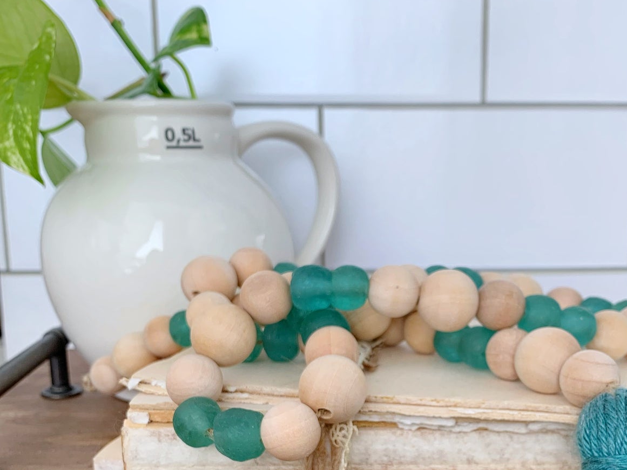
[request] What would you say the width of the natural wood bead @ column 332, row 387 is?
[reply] 2.1 centimeters
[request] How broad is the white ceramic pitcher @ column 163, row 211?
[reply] 12.2 centimeters
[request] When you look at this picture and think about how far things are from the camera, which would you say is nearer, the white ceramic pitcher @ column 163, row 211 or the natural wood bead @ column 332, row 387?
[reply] The natural wood bead
